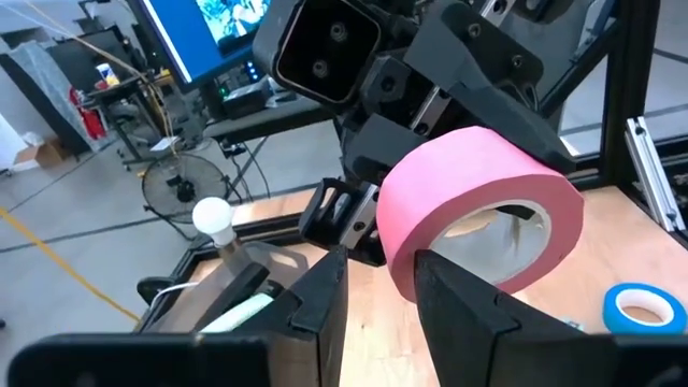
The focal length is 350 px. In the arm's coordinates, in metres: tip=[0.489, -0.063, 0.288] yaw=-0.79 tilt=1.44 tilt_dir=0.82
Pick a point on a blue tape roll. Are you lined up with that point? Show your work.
Blue tape roll: at (643, 296)
Spot straight below the gripper: (378, 257)
Gap right in the picture ≈ 0.224 m
Gap up in the picture ≈ 0.171 m (as if seen from straight overhead; perspective puts the point's pixel below the landing spot)
Picture right, in the arm's axes = (cos(yaw), sin(yaw)) = (cos(-0.79), sin(-0.79)) = (0.704, -0.710)
Picture up, in the arm's axes = (-sin(yaw), cos(yaw)) = (0.710, 0.704)
Move = gap right · picture right + gap up · picture up = 0.224 · (0.704, -0.710) + 0.171 · (0.710, 0.704) = (0.279, -0.039) m
Goal = tip + move = (0.489, -0.063) + (0.279, -0.039) = (0.768, -0.102) m
Distance to move = √(0.279² + (-0.039)²) = 0.282 m
Lined up (within 0.02 m)? 0.282 ≥ 0.02, so no
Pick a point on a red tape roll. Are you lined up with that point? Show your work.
Red tape roll: at (467, 175)
Spot straight below the gripper: (378, 257)
Gap right in the picture ≈ 0.029 m
Gap up in the picture ≈ -0.003 m
Picture right, in the arm's axes = (cos(yaw), sin(yaw)) = (cos(-0.79), sin(-0.79)) = (0.704, -0.710)
Picture up, in the arm's axes = (-sin(yaw), cos(yaw)) = (0.710, 0.704)
Move = gap right · picture right + gap up · picture up = 0.029 · (0.704, -0.710) + (-0.003) · (0.710, 0.704) = (0.018, -0.023) m
Goal = tip + move = (0.489, -0.063) + (0.018, -0.023) = (0.507, -0.086) m
Distance to move = √(0.018² + (-0.023)²) = 0.029 m
Lined up (within 0.02 m)? 0.029 ≥ 0.02, so no
